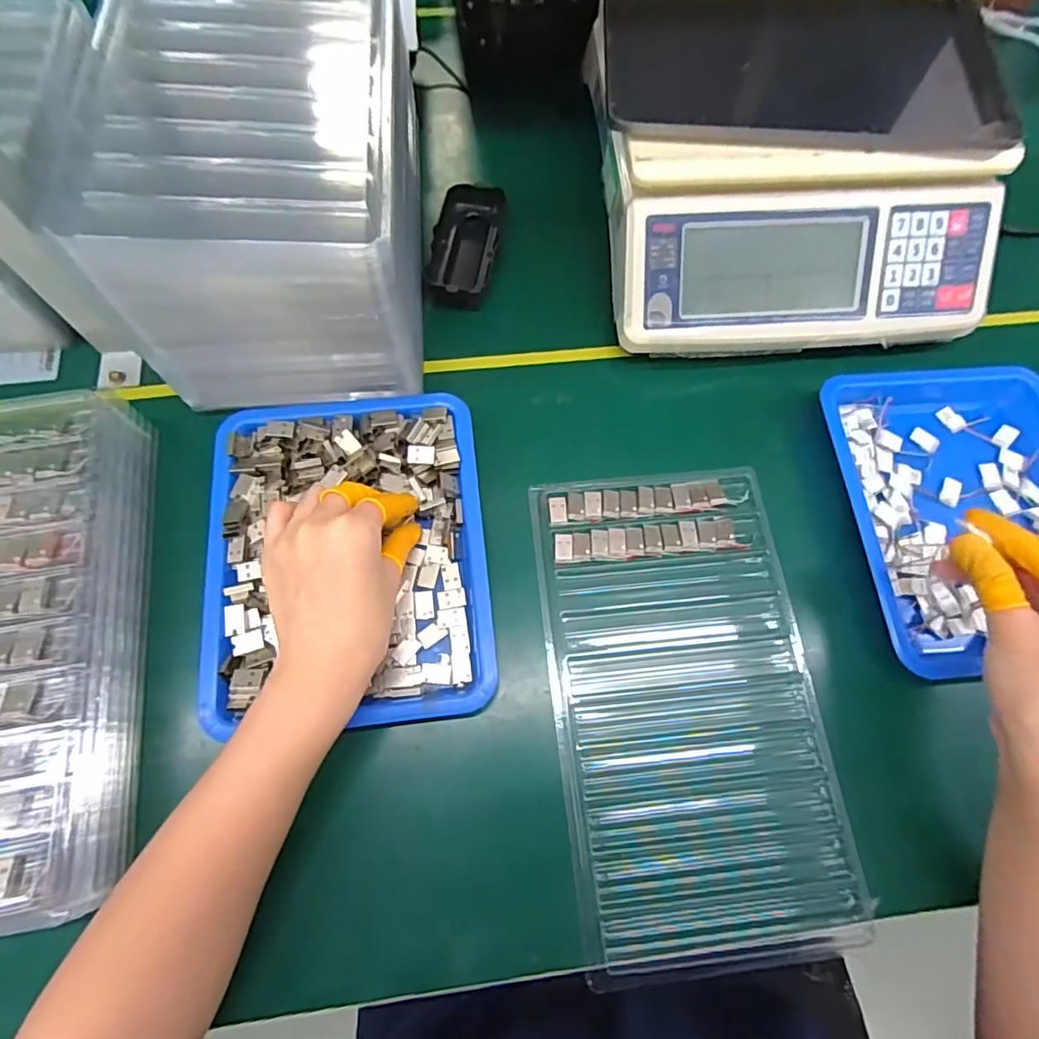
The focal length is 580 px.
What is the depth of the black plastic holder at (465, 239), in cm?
47.4
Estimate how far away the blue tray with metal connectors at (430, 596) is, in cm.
37.4
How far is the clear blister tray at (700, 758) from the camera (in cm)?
36.4
